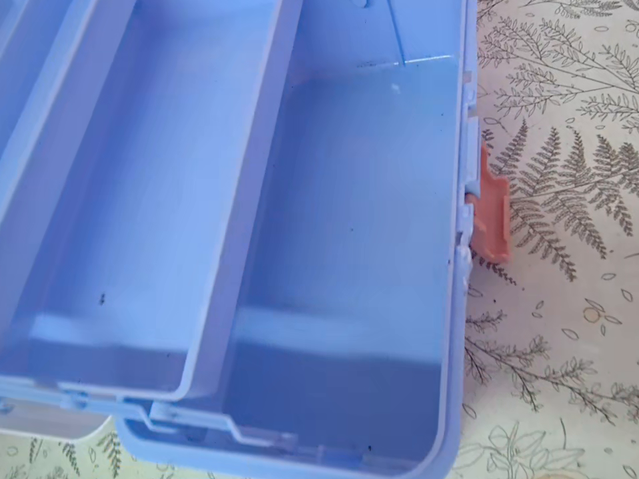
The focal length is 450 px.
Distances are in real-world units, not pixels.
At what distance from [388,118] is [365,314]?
0.132m

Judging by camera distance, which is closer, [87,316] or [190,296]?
[190,296]

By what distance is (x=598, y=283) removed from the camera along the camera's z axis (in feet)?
0.716

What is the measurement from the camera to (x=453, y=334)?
165 mm

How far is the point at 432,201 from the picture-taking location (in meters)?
0.273

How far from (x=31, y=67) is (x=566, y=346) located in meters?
0.326

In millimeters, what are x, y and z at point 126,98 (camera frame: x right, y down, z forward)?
(-115, -78, 290)

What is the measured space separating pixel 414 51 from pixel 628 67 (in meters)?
0.135

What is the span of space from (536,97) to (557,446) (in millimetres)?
195

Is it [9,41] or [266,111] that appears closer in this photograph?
[266,111]

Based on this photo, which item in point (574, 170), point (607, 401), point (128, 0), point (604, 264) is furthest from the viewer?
point (128, 0)

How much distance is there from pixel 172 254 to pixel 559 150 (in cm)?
22.3

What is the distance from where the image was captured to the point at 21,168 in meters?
0.208

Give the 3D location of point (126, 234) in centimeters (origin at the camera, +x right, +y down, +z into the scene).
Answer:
(-9.8, -0.1, 24.4)

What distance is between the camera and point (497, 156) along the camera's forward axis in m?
0.271

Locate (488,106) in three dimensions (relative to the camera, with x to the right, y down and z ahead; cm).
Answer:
(11.1, -8.1, 28.9)

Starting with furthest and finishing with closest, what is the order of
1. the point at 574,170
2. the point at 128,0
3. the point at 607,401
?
the point at 128,0 → the point at 574,170 → the point at 607,401

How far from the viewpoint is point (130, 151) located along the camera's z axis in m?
0.269

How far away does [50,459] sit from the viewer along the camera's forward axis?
303 millimetres

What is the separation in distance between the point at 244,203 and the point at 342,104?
15.4 centimetres

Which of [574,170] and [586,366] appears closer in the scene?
[586,366]

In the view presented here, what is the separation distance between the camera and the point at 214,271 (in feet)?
0.605

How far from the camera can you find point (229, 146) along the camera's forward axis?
0.796 ft
